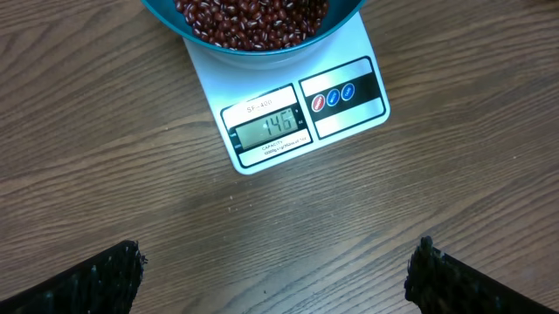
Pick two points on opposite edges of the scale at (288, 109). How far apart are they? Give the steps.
True span ≈ 15.1 cm
Edge pixels: (212, 110), (371, 48)
Span in the image = √((371 - 212)² + (110 - 48)²) = 171 px
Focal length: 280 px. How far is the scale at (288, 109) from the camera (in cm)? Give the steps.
Depth = focal length × true span / span in the image = 280 × 15.1 / 171 = 24.7 cm
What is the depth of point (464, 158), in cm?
28.2
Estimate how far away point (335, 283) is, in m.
0.276
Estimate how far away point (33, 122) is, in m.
0.255
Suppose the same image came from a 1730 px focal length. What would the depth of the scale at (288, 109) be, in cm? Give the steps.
Depth = focal length × true span / span in the image = 1730 × 15.1 / 171 = 152.8 cm
